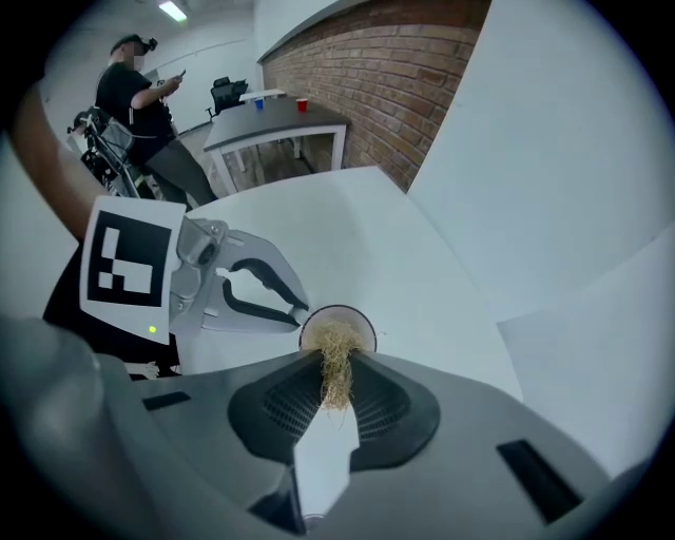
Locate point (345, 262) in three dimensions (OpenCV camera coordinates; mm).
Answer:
(13, -15, 292)

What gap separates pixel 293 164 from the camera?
168.3 cm

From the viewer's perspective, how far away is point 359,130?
70.2cm

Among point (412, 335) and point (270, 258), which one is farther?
point (412, 335)

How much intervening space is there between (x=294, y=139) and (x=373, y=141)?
1455 millimetres

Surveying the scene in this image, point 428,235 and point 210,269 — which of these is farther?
point 428,235

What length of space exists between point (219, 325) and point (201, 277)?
4.4cm

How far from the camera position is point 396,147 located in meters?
0.565

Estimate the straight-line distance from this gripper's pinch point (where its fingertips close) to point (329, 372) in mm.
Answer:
19

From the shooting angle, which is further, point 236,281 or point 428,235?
point 428,235

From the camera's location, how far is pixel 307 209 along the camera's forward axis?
0.342 metres

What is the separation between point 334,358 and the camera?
98 millimetres

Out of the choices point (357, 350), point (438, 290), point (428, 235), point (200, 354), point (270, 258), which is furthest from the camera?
point (428, 235)

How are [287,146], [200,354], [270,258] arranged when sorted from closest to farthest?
[270,258] < [200,354] < [287,146]

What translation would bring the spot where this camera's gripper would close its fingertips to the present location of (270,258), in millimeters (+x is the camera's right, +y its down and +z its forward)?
(-60, -64, 43)

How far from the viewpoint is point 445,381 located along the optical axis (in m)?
0.053

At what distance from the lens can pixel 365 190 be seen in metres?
0.392

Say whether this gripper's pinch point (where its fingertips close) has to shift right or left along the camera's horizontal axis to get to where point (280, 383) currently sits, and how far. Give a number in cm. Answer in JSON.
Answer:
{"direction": "left", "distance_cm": 1.9}

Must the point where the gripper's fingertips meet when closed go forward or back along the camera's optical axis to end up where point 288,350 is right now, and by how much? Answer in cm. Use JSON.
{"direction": "forward", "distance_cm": 11.3}

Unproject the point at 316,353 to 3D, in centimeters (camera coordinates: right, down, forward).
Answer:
(-1.4, 5.6, 9.9)

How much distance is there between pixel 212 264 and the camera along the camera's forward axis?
0.111 metres

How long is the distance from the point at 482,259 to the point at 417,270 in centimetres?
15.0

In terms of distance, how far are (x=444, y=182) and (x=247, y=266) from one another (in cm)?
40.7

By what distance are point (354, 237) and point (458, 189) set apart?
0.816 ft

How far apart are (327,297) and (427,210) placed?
33.5 cm

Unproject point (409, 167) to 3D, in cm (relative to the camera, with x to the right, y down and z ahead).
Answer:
(29.4, -42.5, 55.7)

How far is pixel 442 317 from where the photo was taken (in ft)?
0.852
